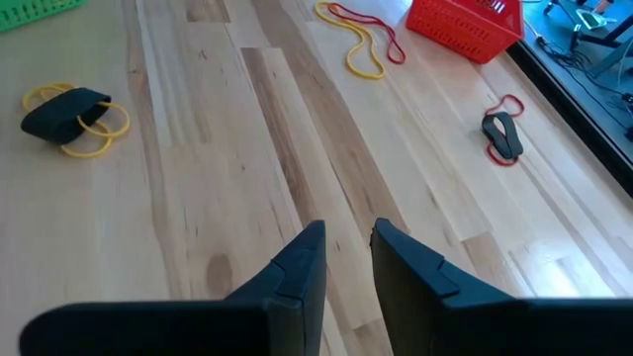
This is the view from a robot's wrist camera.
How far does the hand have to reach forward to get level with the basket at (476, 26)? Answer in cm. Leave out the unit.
34.7
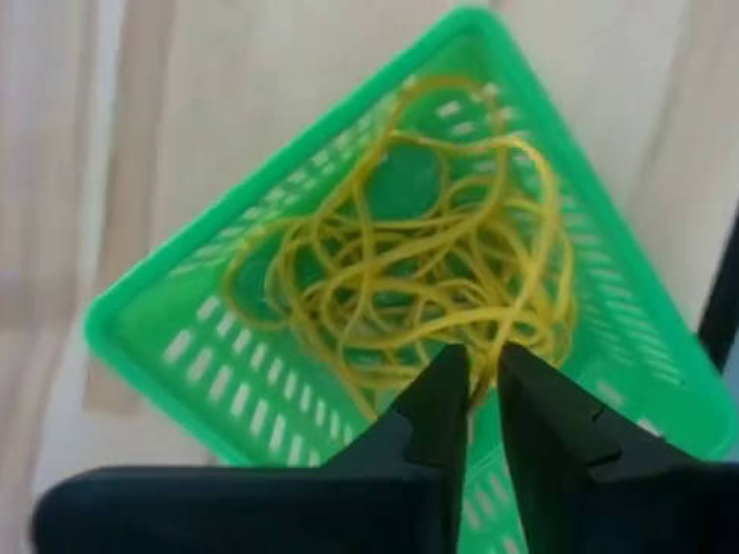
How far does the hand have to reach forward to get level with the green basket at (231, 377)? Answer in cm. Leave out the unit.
2.2
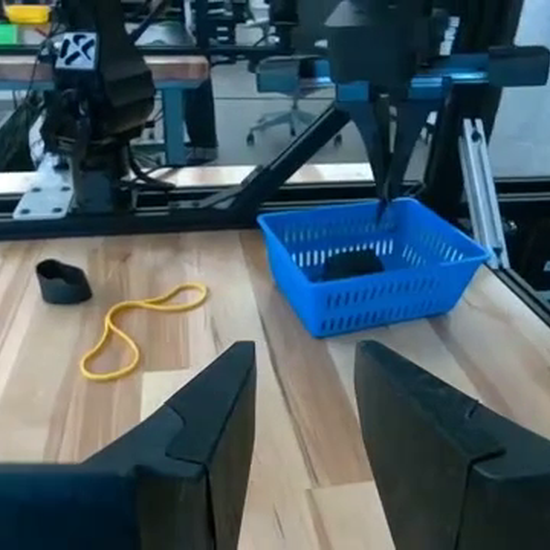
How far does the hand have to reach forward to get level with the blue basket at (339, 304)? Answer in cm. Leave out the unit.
22.8
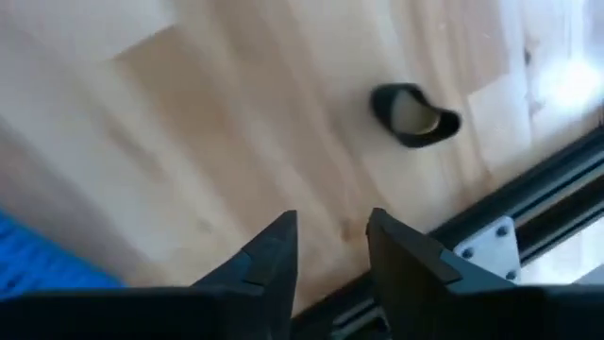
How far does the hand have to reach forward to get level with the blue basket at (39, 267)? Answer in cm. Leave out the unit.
1.8
